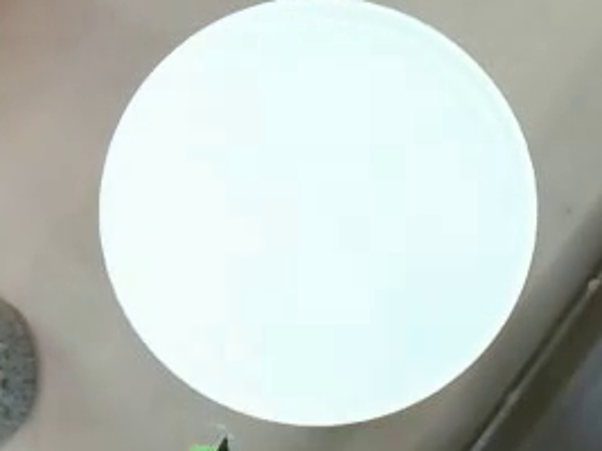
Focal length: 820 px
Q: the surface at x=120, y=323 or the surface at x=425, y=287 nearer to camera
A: surface at x=425, y=287
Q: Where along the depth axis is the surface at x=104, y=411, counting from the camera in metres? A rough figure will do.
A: 0.25
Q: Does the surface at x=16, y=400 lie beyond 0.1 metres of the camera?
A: yes
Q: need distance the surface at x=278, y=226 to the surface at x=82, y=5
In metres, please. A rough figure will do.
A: 0.12
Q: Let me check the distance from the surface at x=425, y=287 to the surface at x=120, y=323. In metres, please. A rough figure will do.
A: 0.10
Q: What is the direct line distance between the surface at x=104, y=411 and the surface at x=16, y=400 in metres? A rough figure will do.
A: 0.03
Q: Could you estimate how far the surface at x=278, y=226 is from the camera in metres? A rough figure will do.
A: 0.20
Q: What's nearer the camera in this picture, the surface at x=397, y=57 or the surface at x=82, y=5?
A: surface at x=397, y=57
